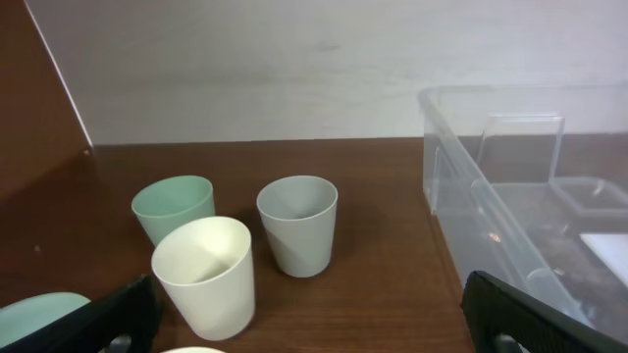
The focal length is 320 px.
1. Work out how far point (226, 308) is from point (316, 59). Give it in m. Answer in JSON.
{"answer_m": 0.445}
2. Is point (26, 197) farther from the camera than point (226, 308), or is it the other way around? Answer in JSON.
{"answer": "point (26, 197)"}
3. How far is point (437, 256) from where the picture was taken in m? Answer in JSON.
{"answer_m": 0.339}
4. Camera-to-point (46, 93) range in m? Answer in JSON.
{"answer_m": 0.587}
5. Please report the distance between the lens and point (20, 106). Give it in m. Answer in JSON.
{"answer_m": 0.542}
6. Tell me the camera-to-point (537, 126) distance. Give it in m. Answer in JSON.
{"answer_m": 0.403}
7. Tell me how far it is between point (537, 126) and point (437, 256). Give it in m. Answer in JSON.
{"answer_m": 0.223}
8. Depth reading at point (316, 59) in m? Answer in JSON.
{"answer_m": 0.557}
